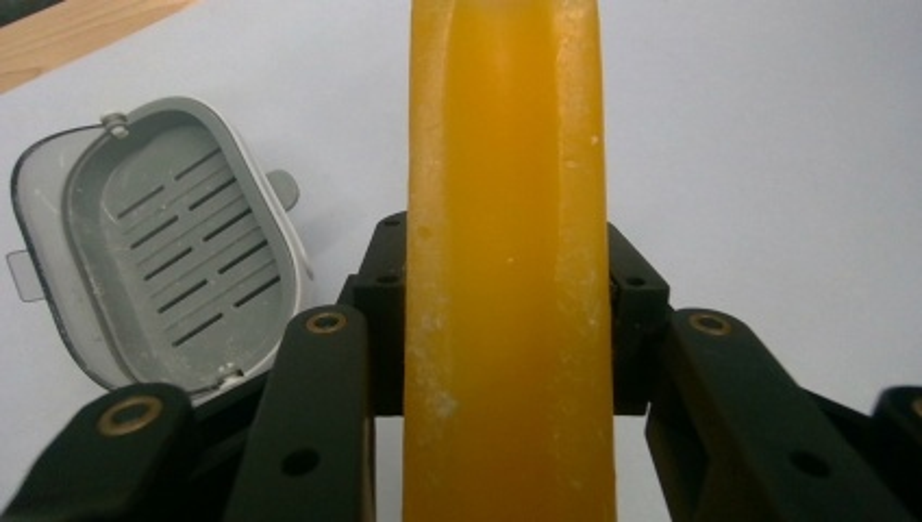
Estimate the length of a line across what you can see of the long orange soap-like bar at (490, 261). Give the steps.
Physical span ≈ 3.2 cm
Edges: (407, 261), (607, 261)
Span in the image = 607 - 407 = 200 px
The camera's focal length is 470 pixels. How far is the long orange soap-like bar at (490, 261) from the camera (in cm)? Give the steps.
Depth = focal length · physical span / span in the image = 470 · 3.2 / 200 = 7.5 cm
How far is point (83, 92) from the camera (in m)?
0.251
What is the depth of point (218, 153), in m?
0.206
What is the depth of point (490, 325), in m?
0.072
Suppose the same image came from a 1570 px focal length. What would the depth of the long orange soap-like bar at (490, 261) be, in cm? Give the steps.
Depth = focal length · physical span / span in the image = 1570 · 3.2 / 200 = 25.1 cm
